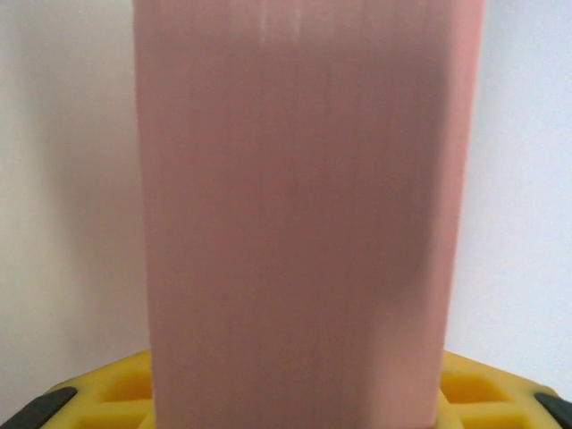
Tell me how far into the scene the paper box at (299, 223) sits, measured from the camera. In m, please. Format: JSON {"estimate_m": 0.047}
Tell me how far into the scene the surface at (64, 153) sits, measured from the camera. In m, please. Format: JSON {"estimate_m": 0.091}
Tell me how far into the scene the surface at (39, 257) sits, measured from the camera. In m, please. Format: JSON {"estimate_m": 0.092}
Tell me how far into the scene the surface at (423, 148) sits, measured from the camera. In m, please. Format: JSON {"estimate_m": 0.045}
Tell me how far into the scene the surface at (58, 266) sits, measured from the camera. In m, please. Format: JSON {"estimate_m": 0.096}
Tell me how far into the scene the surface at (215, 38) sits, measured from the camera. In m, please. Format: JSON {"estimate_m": 0.043}
